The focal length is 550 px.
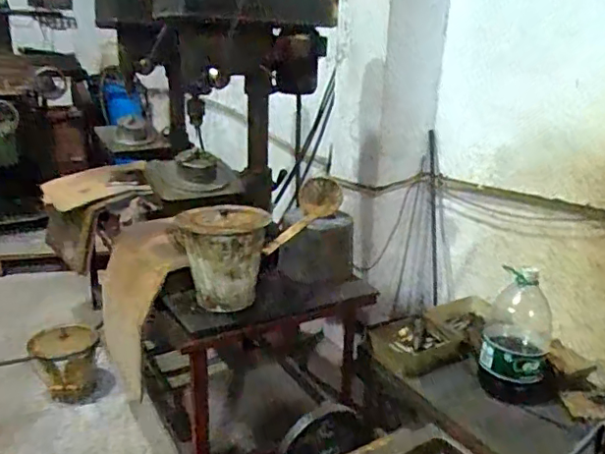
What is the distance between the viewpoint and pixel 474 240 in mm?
2089

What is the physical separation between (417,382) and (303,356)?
0.758 metres

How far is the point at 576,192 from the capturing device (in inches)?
68.46

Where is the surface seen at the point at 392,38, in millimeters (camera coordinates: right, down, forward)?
(336, -703, 2044)

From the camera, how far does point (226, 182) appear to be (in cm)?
175.5

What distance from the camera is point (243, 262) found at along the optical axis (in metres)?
1.453

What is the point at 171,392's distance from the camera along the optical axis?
210.4 centimetres

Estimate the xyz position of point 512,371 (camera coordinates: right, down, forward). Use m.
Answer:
(0.570, 0.394, 1.486)

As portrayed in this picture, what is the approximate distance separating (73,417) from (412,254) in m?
1.465

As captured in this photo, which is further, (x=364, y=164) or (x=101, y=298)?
(x=101, y=298)

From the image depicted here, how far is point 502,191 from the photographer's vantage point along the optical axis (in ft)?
6.494

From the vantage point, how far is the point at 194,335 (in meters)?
1.504

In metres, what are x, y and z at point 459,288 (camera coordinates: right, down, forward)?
(0.626, 0.245, 2.186)

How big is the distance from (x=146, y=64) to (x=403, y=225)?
1255 mm

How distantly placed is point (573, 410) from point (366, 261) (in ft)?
3.276

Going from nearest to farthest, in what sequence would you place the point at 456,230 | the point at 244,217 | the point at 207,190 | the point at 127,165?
the point at 244,217 < the point at 207,190 < the point at 456,230 < the point at 127,165

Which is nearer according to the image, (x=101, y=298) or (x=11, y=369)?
(x=11, y=369)

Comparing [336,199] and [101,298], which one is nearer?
[336,199]

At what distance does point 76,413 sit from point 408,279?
4.593ft

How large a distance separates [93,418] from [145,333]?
0.416 meters

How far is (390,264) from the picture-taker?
228.7cm

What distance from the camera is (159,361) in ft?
7.643

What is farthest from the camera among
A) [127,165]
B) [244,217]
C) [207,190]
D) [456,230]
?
[127,165]
